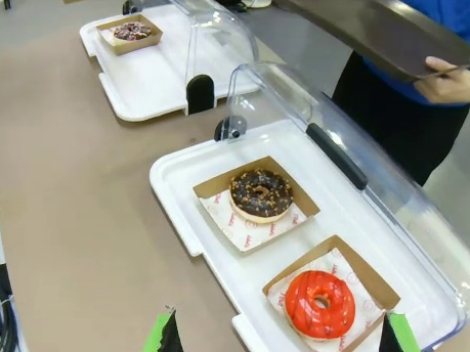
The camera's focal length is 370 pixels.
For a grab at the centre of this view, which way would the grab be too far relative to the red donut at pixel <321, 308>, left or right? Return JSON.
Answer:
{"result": "left"}
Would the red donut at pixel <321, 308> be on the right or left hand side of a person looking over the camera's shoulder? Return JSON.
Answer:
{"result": "right"}
